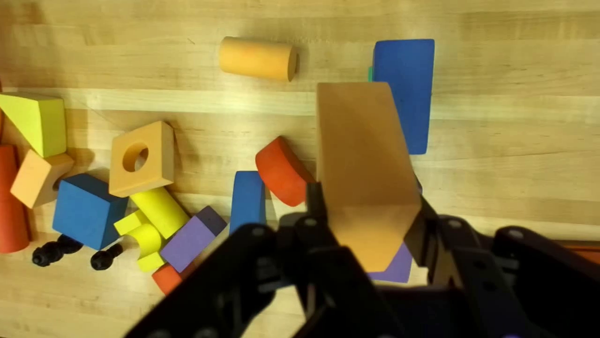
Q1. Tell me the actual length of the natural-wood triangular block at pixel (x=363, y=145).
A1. It comes to about 3.7 inches.

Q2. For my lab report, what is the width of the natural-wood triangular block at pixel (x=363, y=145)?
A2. Around 1.5 inches across.

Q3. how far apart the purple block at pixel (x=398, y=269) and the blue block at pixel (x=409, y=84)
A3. Approximately 5.2 inches.

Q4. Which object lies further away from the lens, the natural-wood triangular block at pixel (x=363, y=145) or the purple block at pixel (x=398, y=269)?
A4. The purple block is the more distant one.

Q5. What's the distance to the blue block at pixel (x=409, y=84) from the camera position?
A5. Roughly 8.7 inches.

